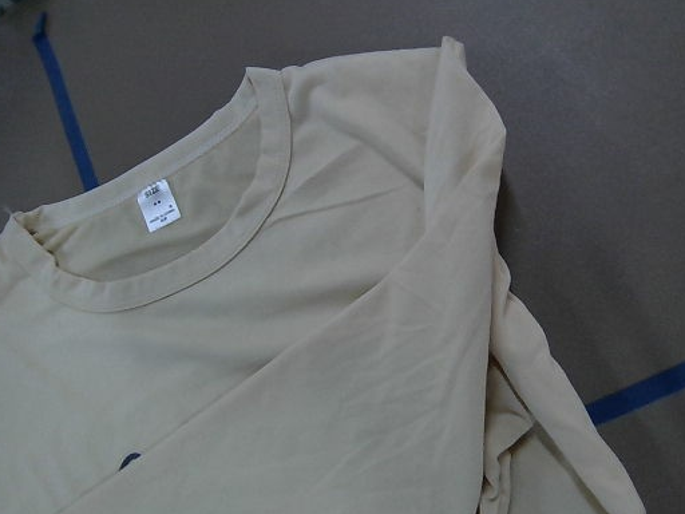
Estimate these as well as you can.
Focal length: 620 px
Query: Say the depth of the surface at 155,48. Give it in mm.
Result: 379 millimetres.
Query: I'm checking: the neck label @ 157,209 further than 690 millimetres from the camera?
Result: No.
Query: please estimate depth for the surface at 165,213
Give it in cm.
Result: 35.7 centimetres.
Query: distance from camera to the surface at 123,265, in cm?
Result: 36.1 centimetres.
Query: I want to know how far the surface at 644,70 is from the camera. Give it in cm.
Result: 28.1 centimetres.
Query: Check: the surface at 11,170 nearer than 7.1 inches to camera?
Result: No.
